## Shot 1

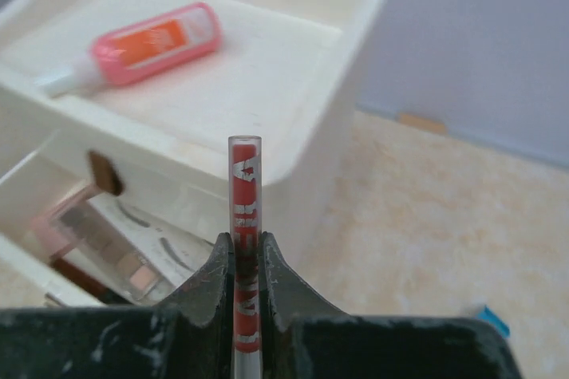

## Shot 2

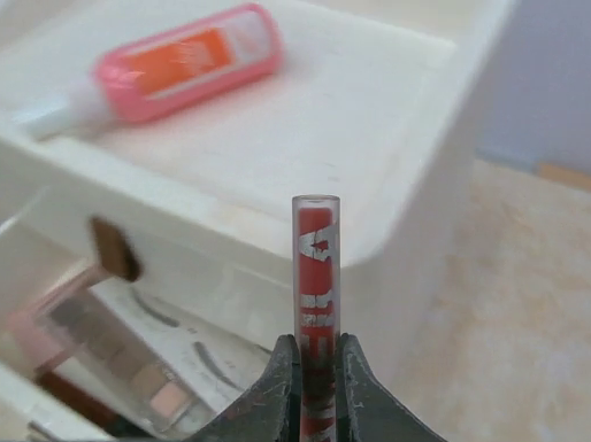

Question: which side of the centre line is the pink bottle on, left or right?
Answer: Left

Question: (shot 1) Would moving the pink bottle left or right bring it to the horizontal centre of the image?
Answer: Right

